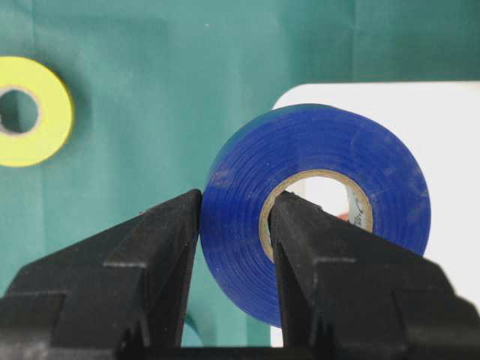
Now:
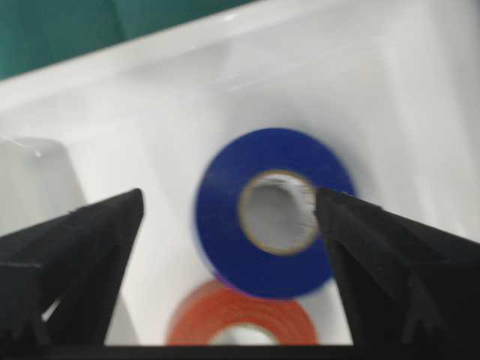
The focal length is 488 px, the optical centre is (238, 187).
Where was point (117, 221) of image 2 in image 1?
on the gripper
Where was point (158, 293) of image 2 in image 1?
hidden
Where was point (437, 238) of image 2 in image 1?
on the gripper
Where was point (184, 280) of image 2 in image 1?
[329, 205]
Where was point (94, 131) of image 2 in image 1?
hidden
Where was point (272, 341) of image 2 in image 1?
hidden
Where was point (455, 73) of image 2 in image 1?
out of view
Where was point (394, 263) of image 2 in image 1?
on the gripper
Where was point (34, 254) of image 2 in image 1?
on the gripper
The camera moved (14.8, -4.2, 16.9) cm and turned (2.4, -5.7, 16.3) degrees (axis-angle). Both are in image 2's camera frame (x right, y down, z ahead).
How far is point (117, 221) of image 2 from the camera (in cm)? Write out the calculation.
Same point in image 1: it moves with the camera, so can't triangulate
Depth ~ 13.2 cm
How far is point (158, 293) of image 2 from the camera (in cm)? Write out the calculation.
Same point in image 1: hidden, so can't triangulate
Depth ~ 23.7 cm
